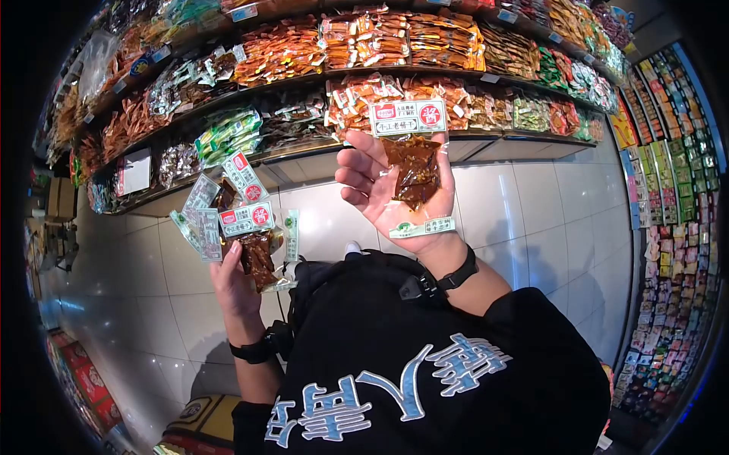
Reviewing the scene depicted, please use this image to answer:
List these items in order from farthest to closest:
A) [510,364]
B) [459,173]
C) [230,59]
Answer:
[459,173]
[230,59]
[510,364]

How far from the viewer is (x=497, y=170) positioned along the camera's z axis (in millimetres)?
1655

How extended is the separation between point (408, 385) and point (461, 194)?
5.314 feet

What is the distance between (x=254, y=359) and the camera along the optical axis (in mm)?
269

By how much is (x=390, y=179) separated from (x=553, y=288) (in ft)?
7.480

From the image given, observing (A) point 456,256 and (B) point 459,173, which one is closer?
(A) point 456,256

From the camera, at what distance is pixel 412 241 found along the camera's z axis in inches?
10.39

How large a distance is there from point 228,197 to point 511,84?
49.91 inches

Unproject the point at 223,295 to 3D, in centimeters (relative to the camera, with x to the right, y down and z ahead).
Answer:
(-19.6, 8.7, 23.6)

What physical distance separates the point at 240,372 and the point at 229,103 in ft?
2.965

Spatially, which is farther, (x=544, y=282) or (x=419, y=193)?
(x=544, y=282)

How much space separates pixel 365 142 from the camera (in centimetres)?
20.8

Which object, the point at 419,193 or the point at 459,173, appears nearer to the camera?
the point at 419,193

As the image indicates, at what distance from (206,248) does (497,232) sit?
1.783 m

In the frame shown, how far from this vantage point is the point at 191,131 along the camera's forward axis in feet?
2.354

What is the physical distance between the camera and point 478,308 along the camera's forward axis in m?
0.312

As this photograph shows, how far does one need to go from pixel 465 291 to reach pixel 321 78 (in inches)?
34.02

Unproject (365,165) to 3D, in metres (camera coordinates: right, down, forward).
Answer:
(-0.014, -0.059, 0.222)

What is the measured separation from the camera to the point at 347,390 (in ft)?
0.644

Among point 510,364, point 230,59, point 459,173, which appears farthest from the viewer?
point 459,173

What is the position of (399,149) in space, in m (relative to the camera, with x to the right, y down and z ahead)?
(0.019, -0.074, 0.216)

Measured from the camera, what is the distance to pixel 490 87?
882mm

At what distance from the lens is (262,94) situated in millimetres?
753
